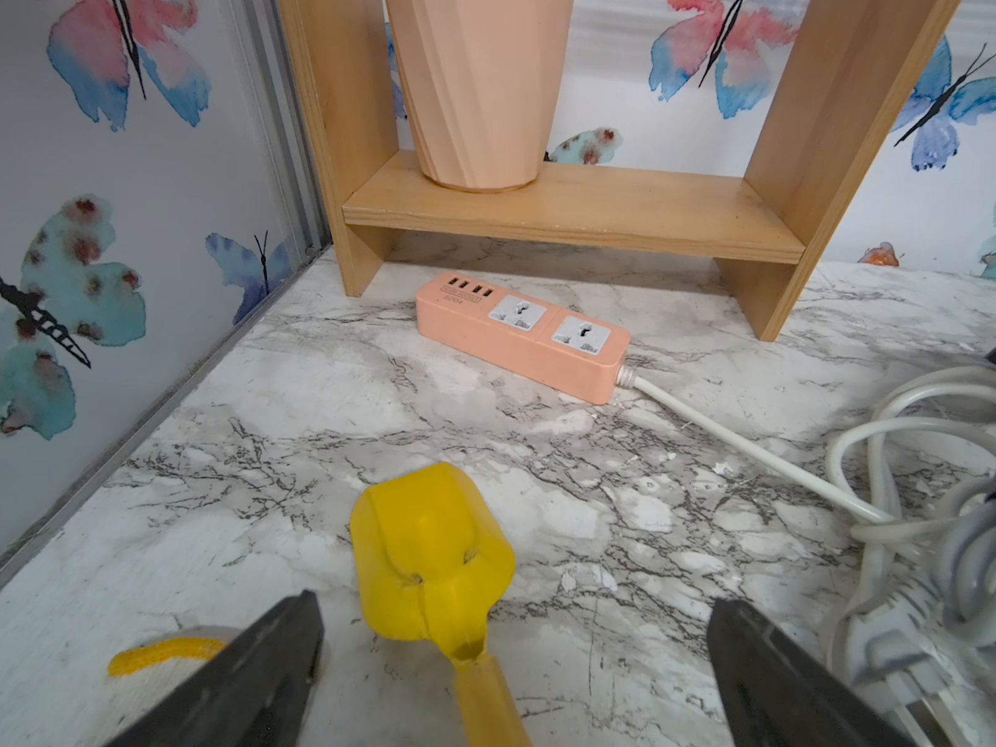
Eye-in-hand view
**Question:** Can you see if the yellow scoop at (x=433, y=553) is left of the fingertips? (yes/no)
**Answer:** yes

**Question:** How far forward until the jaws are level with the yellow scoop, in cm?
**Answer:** 6.6 cm

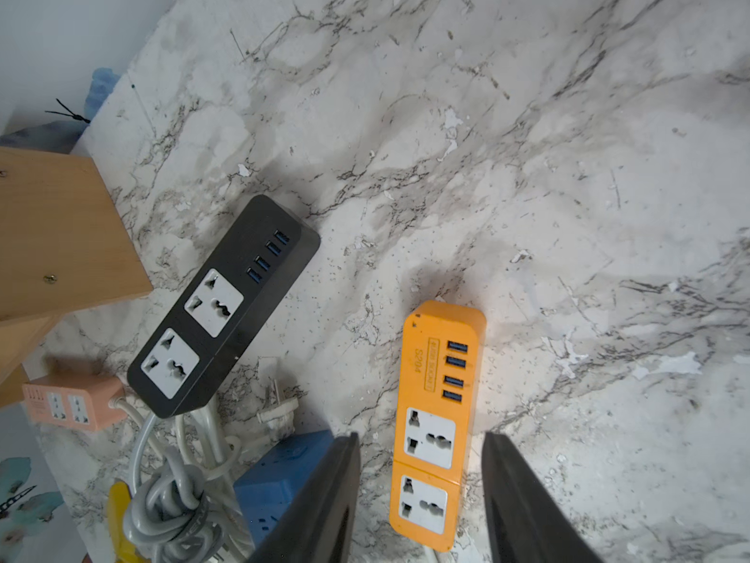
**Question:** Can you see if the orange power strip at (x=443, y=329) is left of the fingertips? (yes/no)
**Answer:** no

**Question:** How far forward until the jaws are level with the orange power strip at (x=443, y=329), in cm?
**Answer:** 10.1 cm

